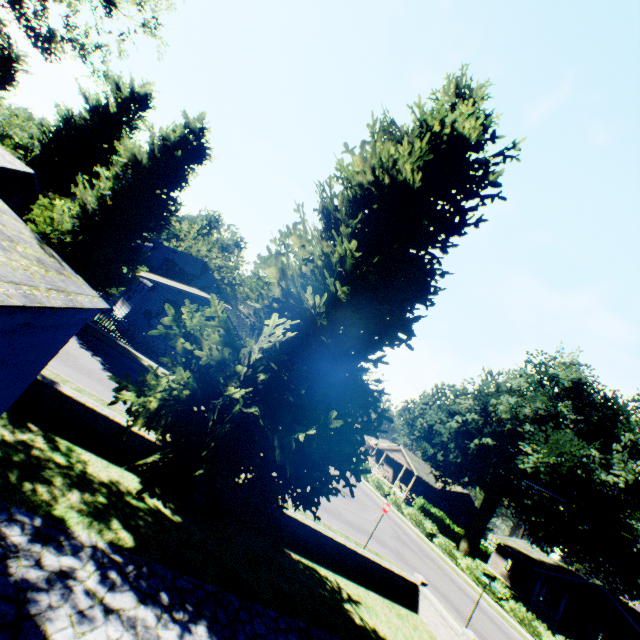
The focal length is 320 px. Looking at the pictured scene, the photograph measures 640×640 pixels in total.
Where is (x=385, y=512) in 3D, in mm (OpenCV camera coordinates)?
(3102, 9117, 15156)

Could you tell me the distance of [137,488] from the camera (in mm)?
7980

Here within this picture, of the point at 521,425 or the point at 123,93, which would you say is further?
the point at 123,93

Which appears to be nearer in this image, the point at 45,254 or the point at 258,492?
the point at 45,254

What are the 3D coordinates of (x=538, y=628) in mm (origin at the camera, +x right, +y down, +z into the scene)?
(14510, 20486, 21250)

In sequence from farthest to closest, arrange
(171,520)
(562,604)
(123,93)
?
(123,93) > (562,604) > (171,520)

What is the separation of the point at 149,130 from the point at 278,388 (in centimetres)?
2308

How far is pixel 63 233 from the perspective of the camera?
19844 mm

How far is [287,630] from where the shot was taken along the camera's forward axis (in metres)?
6.84

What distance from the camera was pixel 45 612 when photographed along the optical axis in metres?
4.20

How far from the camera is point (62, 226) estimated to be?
19.9m

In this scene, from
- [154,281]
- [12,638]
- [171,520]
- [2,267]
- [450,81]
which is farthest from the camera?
[154,281]

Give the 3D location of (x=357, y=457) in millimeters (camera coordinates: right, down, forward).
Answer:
(871, 3194, 7434)

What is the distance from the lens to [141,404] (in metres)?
6.84

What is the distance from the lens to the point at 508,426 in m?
31.6

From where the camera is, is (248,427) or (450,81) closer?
(248,427)

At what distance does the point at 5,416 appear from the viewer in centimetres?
722

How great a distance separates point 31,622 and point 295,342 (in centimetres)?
647

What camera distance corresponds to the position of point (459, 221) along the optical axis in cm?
985

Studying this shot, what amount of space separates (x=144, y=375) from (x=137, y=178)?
62.4 feet

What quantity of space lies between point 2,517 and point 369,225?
10394mm

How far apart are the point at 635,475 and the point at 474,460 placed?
1096 cm

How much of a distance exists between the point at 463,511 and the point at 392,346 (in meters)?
53.4
